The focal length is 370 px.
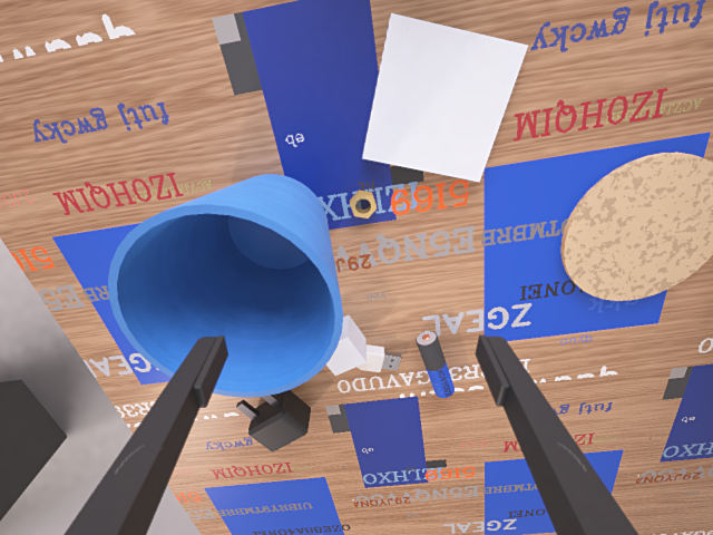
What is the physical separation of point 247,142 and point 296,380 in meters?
0.12

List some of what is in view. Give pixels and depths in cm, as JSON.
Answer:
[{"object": "cup", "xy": [234, 284], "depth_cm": 19.7}, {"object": "nut", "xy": [368, 210], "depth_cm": 20.2}, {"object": "coaster", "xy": [642, 227], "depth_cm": 20.5}, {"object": "charger", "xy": [277, 419], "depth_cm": 25.1}, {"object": "battery", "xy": [435, 363], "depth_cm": 24.0}, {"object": "plug", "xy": [380, 359], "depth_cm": 24.6}]

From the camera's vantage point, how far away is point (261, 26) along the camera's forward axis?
0.543 ft

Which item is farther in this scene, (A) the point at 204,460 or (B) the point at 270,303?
(A) the point at 204,460

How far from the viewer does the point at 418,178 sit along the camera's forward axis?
0.20m

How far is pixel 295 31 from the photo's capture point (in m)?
0.17

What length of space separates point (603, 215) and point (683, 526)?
1.192 ft

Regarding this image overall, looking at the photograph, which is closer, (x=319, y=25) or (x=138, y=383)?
(x=319, y=25)

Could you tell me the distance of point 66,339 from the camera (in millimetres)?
1390

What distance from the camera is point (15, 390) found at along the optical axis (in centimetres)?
145.7

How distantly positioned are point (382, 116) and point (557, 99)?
85mm

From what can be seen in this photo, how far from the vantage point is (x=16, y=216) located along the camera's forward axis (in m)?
0.21

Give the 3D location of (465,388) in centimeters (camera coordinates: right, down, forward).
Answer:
(8.0, 8.9, 27.0)

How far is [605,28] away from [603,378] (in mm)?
221

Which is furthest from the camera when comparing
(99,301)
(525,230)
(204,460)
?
(204,460)

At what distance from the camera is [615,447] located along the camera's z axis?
0.984ft

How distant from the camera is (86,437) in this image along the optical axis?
165.7cm

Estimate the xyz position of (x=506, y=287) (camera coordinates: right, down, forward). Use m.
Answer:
(0.093, 0.012, 0.229)
